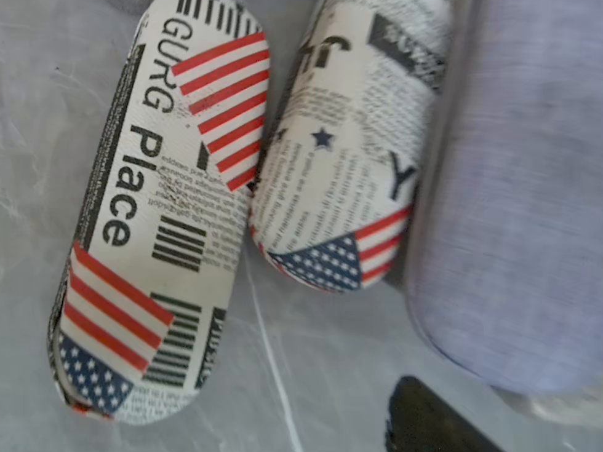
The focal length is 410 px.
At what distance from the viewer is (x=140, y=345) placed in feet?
0.437

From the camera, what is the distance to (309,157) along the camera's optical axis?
159 millimetres

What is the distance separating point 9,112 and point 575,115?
214 mm

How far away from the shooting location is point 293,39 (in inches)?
8.09

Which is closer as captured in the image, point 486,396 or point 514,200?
point 514,200

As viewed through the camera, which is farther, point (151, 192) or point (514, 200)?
point (514, 200)

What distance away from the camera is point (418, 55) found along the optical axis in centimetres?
18.6

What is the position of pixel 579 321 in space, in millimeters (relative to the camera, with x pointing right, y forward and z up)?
(82, 163, -26)

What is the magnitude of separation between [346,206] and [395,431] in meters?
0.074

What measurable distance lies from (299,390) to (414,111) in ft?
0.378

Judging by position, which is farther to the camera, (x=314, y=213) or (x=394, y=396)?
(x=314, y=213)

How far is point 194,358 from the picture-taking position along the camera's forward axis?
0.478 ft

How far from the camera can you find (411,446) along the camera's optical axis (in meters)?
0.103

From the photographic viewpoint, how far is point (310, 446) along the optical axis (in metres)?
0.181

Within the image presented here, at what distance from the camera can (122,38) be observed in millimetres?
174

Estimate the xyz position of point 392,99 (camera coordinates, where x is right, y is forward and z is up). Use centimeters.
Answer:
(3.4, 17.6, 4.8)

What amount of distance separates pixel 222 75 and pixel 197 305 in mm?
84

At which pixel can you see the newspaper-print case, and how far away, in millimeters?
[153, 201], 139 millimeters
